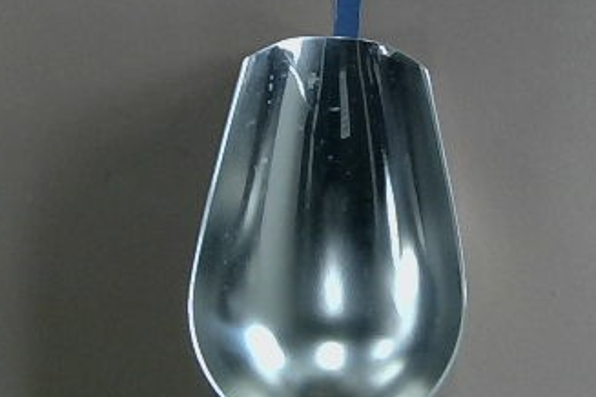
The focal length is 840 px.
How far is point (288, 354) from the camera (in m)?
0.305
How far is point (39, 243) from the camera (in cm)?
33.7
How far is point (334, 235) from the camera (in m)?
0.309
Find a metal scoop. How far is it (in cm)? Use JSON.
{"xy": [328, 277], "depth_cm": 30.7}
